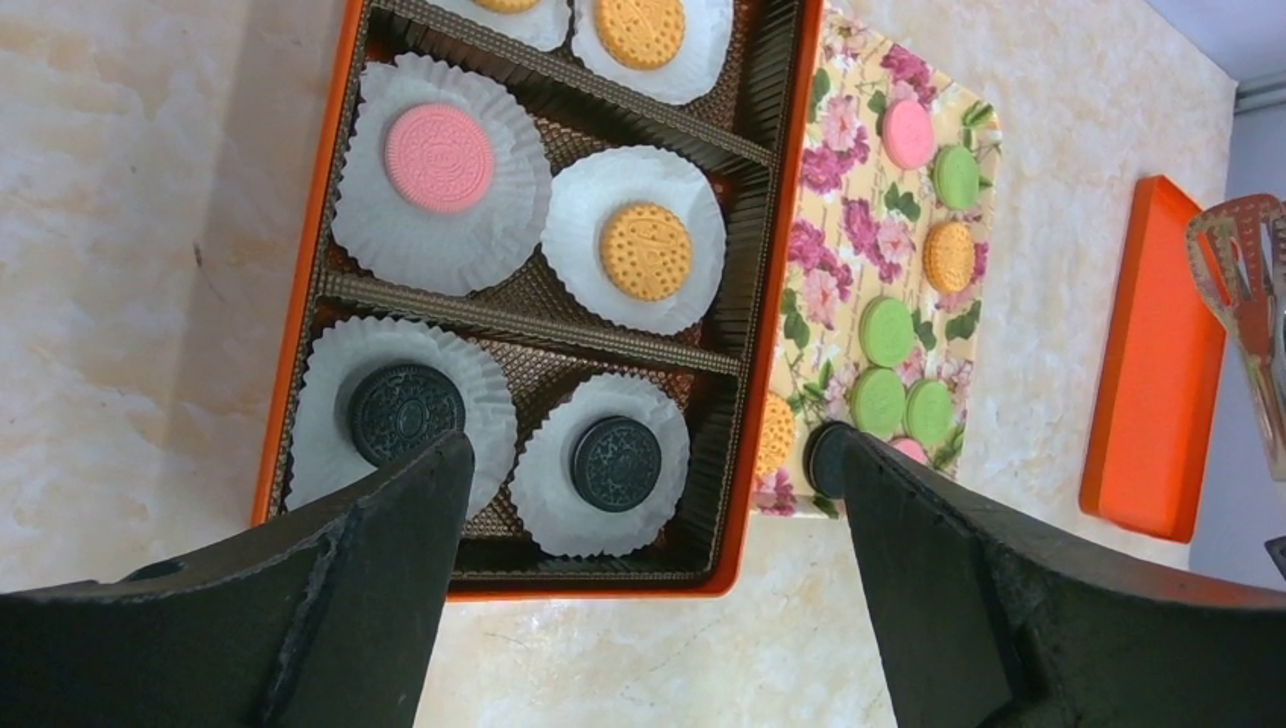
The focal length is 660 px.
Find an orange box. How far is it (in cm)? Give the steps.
Position in the image: (1163, 360)
Edge pixels: (1134, 530), (1191, 200)
Size in the image = √((1191 - 1134)² + (530 - 200)²) = 335 px
True size ≈ 32.8 cm
Distance from the camera = focal length · true size / size in the image = 660 · 32.8 / 335 = 64.6 cm
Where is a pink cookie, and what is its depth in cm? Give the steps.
Position in the image: (440, 158)
Edge pixels: (385, 158), (493, 158)
Size in the image = 493 - 385 = 108 px
True size ≈ 4.4 cm
Distance from the camera = focal length · true size / size in the image = 660 · 4.4 / 108 = 26.9 cm
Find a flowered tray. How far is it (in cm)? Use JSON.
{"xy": [868, 211], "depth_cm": 41.5}
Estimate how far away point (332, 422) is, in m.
0.26
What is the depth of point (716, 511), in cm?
31.7
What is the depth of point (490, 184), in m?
0.29
